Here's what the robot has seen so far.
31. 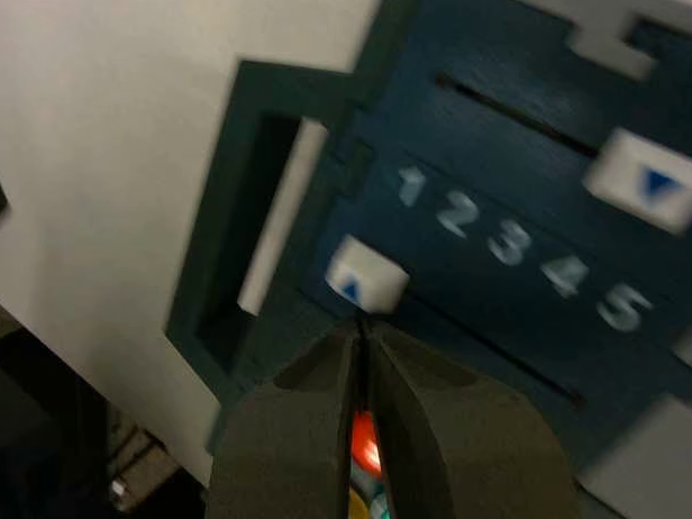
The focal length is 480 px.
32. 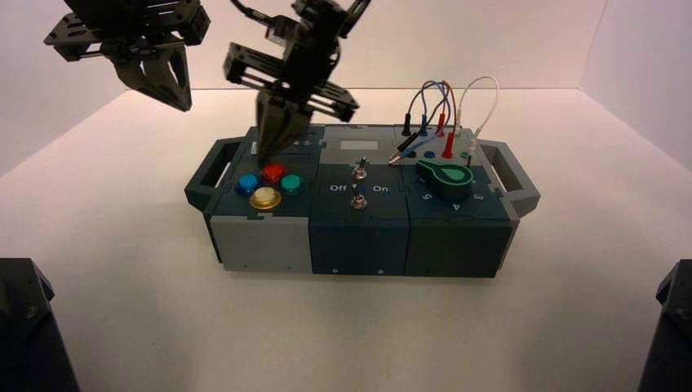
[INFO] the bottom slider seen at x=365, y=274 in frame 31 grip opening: 1.6 centimetres
